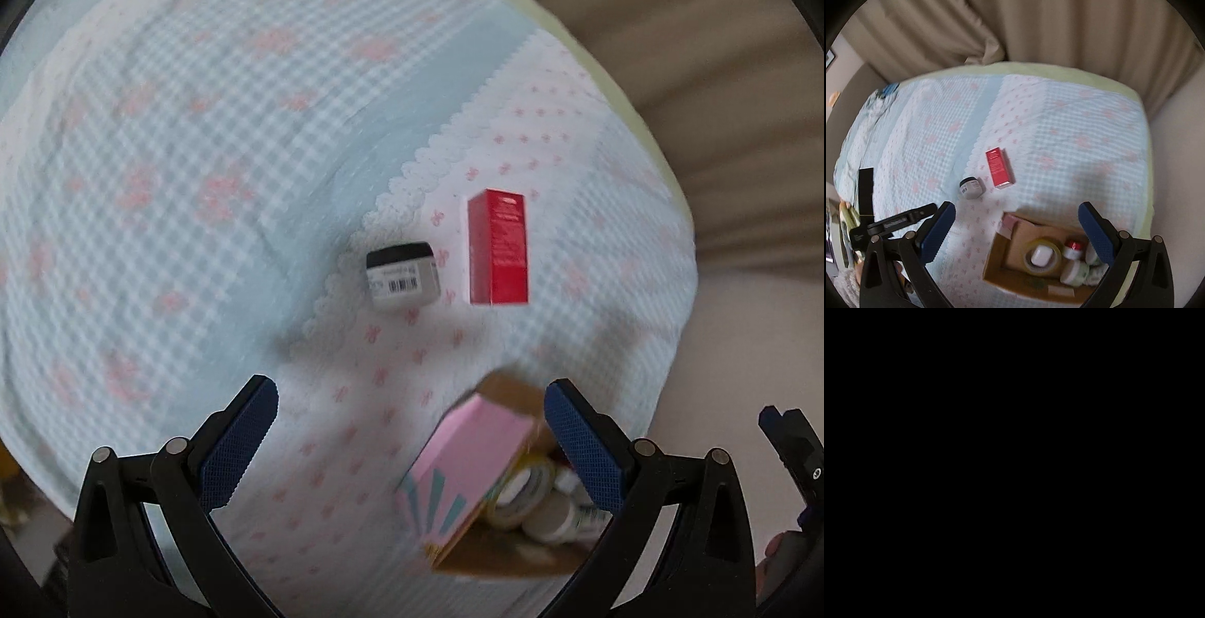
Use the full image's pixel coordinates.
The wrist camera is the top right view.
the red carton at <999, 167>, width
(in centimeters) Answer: 4.1
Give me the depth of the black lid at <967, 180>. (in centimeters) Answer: 35.1
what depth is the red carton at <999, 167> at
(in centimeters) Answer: 35.4
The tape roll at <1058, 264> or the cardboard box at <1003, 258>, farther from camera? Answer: cardboard box
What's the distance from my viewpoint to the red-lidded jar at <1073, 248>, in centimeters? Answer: 25.5
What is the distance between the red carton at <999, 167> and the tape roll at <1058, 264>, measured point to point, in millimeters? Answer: 271
